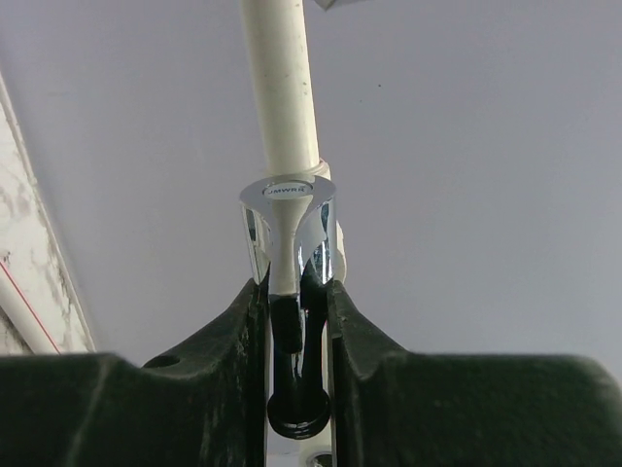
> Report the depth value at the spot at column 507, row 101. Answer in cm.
50.2
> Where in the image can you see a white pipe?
column 282, row 88
